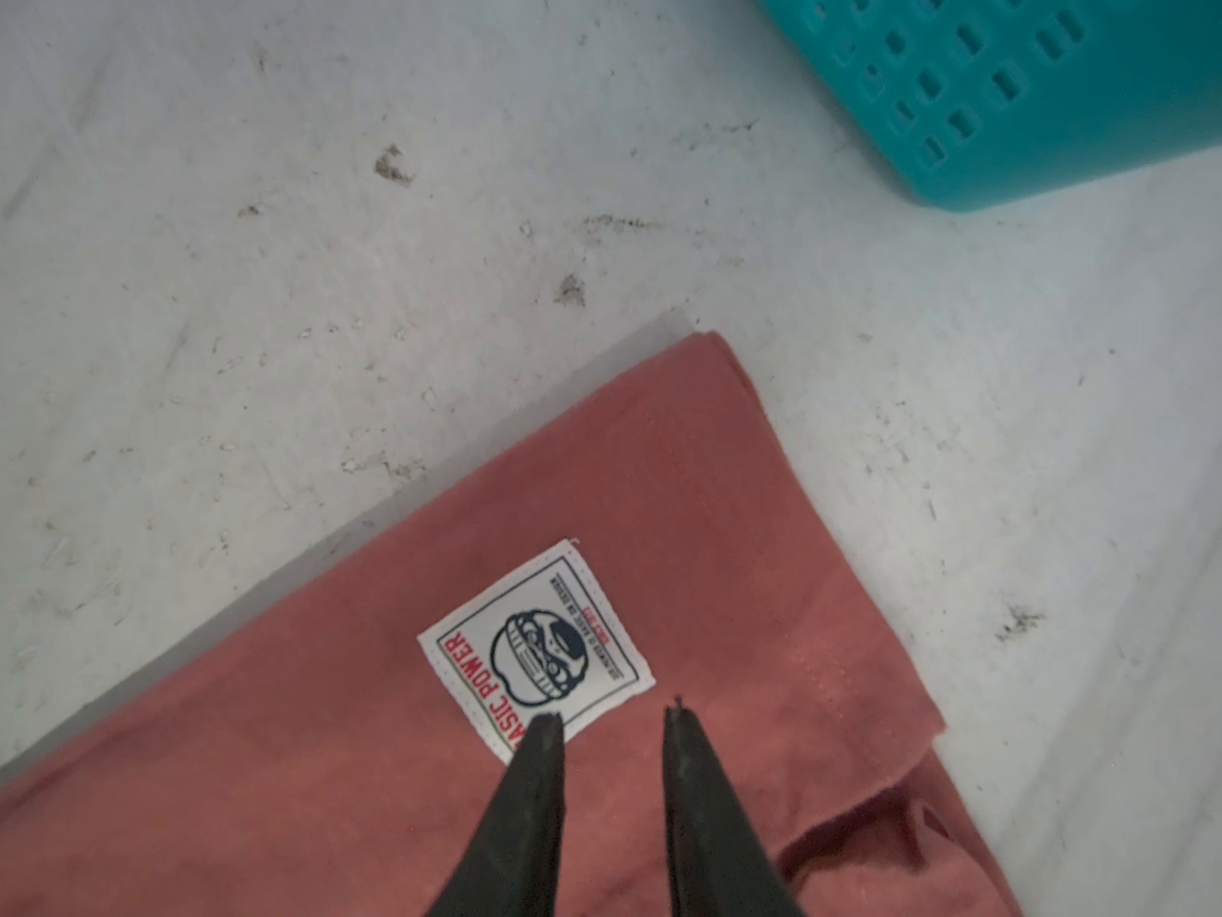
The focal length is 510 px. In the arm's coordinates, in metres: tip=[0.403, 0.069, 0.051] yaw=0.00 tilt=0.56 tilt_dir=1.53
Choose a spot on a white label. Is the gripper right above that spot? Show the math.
White label: pixel (535, 651)
Where the gripper would land: (609, 679)
Offset right in the picture ≈ -0.019 m
Offset up in the picture ≈ 0.007 m
Picture right, in the arm's axes = (cos(yaw), sin(yaw)) = (cos(0.00), sin(0.00)) = (1.000, 0.000)
Picture up, in the arm's axes = (-sin(yaw), cos(yaw)) = (0.000, 1.000)
Move = offset right · picture right + offset up · picture up = -0.019 · (1.000, 0.000) + 0.007 · (0.000, 1.000) = (-0.019, 0.007) m
New position = tip + move = (0.403, 0.069) + (-0.019, 0.007) = (0.384, 0.076) m
Length of the move = √((-0.019)² + 0.007²) = 0.02025 m
Lined up (within 0.02 m)? 0.02025 ≥ 0.02, so no
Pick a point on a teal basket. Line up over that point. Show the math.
Teal basket: pixel (1008, 100)
Where the gripper would land: (609, 679)
Offset right in the picture ≈ 0.076 m
Offset up in the picture ≈ 0.115 m
Picture right, in the arm's axes = (cos(yaw), sin(yaw)) = (cos(0.00), sin(0.00)) = (1.000, 0.000)
Picture up, in the arm's axes = (-sin(yaw), cos(yaw)) = (0.000, 1.000)
Move = offset right · picture right + offset up · picture up = 0.076 · (1.000, 0.000) + 0.115 · (0.000, 1.000) = (0.076, 0.115) m
New position = tip + move = (0.403, 0.069) + (0.076, 0.115) = (0.479, 0.184) m
Length of the move = √(0.076² + 0.115²) = 0.138 m
Already lined up (within 0.02 m)? 0.138 ≥ 0.02, so no
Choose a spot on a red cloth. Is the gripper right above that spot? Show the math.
Red cloth: pixel (290, 781)
Where the gripper would land: (609, 679)
Offset right in the picture ≈ -0.078 m
Offset up in the picture ≈ -0.022 m
Picture right, in the arm's axes = (cos(yaw), sin(yaw)) = (cos(0.00), sin(0.00)) = (1.000, 0.000)
Picture up, in the arm's axes = (-sin(yaw), cos(yaw)) = (0.000, 1.000)
Move = offset right · picture right + offset up · picture up = -0.078 · (1.000, 0.000) + (-0.022) · (0.000, 1.000) = (-0.078, -0.022) m
New position = tip + move = (0.403, 0.069) + (-0.078, -0.022) = (0.325, 0.047) m
Length of the move = √((-0.078)² + (-0.022)²) = 0.081 m
Lined up (within 0.02 m)? 0.081 ≥ 0.02, so no
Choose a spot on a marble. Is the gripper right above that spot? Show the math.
Marble: pixel (279, 243)
Where the gripper would land: (609, 679)
Offset right in the picture ≈ -0.087 m
Offset up in the picture ≈ 0.104 m
Picture right, in the arm's axes = (cos(yaw), sin(yaw)) = (cos(0.00), sin(0.00)) = (1.000, 0.000)
Picture up, in the arm's axes = (-sin(yaw), cos(yaw)) = (0.000, 1.000)
Move = offset right · picture right + offset up · picture up = -0.087 · (1.000, 0.000) + 0.104 · (0.000, 1.000) = (-0.087, 0.104) m
New position = tip + move = (0.403, 0.069) + (-0.087, 0.104) = (0.316, 0.173) m
Length of the move = √((-0.087)² + 0.104²) = 0.136 m
Lined up (within 0.02 m)? 0.136 ≥ 0.02, so no
